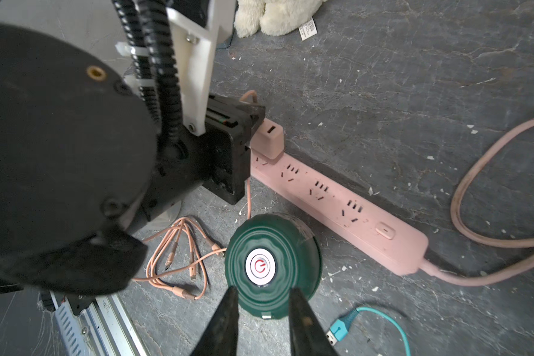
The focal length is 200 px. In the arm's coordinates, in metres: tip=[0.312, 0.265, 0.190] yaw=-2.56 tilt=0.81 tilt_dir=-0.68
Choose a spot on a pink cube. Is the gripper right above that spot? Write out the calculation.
Pink cube: at (269, 137)
Going straight down, the gripper lands at: (292, 277)
Gap right in the image ≈ -0.029 m
Gap up in the image ≈ 0.131 m
Image right, in the arm's axes = (cos(yaw), sin(yaw)) = (cos(-2.56), sin(-2.56)) = (-0.836, -0.549)
Image up, in the arm's axes = (-sin(yaw), cos(yaw)) = (0.549, -0.836)
Move = gap right * image right + gap up * image up = -0.029 * (-0.836, -0.549) + 0.131 * (0.549, -0.836) = (0.096, -0.094) m
Goal = tip + move = (0.312, 0.265) + (0.096, -0.094) = (0.408, 0.171) m
Distance to move = sqrt(0.096^2 + (-0.094)^2) = 0.134 m
Lined up (within 0.02 m)? 0.134 >= 0.02, so no
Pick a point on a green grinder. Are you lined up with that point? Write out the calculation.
Green grinder: at (287, 246)
Going straight down, the gripper lands at: (292, 277)
Gap right in the image ≈ -0.004 m
Gap up in the image ≈ 0.021 m
Image right, in the arm's axes = (cos(yaw), sin(yaw)) = (cos(-2.56), sin(-2.56)) = (-0.836, -0.549)
Image up, in the arm's axes = (-sin(yaw), cos(yaw)) = (0.549, -0.836)
Move = gap right * image right + gap up * image up = -0.004 * (-0.836, -0.549) + 0.021 * (0.549, -0.836) = (0.015, -0.015) m
Goal = tip + move = (0.312, 0.265) + (0.015, -0.015) = (0.327, 0.250) m
Distance to move = sqrt(0.015^2 + (-0.015)^2) = 0.021 m
Lined up (within 0.02 m)? 0.021 >= 0.02, so no
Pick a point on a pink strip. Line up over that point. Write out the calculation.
Pink strip: at (346, 206)
Going straight down, the gripper lands at: (292, 277)
Gap right in the image ≈ 0.048 m
Gap up in the image ≈ 0.060 m
Image right, in the arm's axes = (cos(yaw), sin(yaw)) = (cos(-2.56), sin(-2.56)) = (-0.836, -0.549)
Image up, in the arm's axes = (-sin(yaw), cos(yaw)) = (0.549, -0.836)
Move = gap right * image right + gap up * image up = 0.048 * (-0.836, -0.549) + 0.060 * (0.549, -0.836) = (-0.007, -0.077) m
Goal = tip + move = (0.312, 0.265) + (-0.007, -0.077) = (0.305, 0.188) m
Distance to move = sqrt((-0.007)^2 + (-0.077)^2) = 0.077 m
Lined up already (within 0.02 m)? 0.077 >= 0.02, so no
